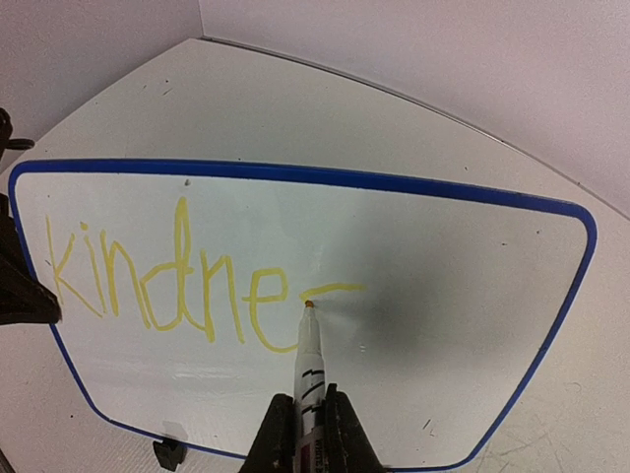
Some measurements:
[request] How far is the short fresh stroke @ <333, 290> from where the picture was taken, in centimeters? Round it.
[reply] It's roughly 14 centimeters from the lens.
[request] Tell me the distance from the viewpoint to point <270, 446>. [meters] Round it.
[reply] It's roughly 0.06 meters from the lens.
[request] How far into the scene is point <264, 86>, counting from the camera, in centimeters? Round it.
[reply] Maybe 51 centimeters.
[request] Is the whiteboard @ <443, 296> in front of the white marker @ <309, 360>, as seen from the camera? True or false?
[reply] False
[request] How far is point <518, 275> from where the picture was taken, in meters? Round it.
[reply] About 0.13 meters from the camera.
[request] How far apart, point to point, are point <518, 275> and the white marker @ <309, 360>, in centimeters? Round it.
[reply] Approximately 10 centimeters.
